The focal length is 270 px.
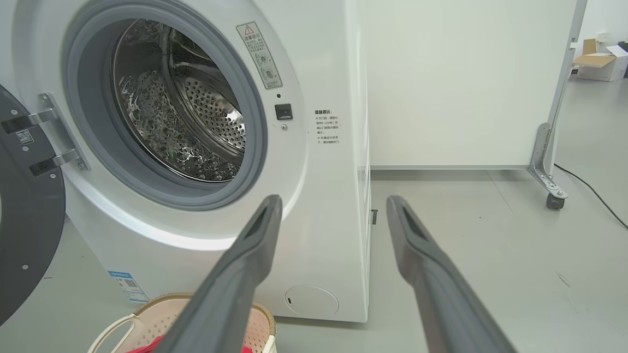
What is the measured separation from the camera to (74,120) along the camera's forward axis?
0.43 meters

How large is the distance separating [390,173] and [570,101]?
1521 mm

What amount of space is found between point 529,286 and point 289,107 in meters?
0.68

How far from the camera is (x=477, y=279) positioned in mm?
630

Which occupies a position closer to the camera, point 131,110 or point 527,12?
point 131,110

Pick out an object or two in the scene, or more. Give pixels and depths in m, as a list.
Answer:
- cardboard box (602, 62): 2.062 m

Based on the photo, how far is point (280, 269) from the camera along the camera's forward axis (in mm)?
495

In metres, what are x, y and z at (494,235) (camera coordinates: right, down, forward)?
(0.517, 0.171, 0.748)

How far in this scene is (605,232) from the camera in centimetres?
69.9

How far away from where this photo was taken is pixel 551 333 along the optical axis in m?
0.50

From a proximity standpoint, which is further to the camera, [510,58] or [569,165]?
[569,165]

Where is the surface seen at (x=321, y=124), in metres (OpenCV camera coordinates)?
(0.009, -0.067, 0.343)

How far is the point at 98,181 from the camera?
0.49 m

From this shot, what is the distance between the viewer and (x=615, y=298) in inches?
20.95

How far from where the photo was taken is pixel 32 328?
664 mm

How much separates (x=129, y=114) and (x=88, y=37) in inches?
6.87

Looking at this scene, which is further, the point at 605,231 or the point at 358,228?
the point at 605,231

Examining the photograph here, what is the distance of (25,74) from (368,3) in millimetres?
769
